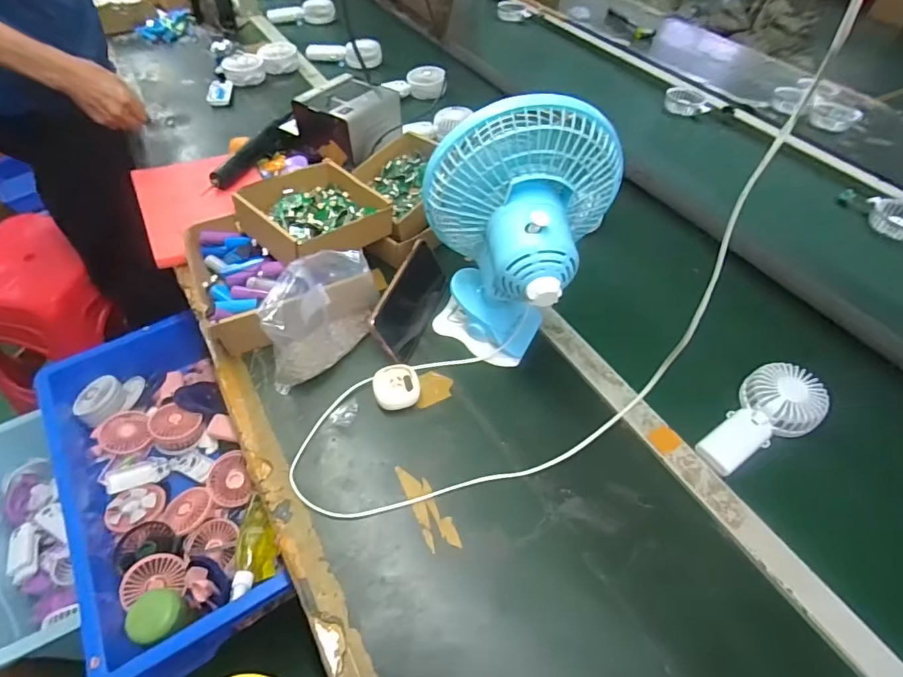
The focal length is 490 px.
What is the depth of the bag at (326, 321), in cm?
60.0
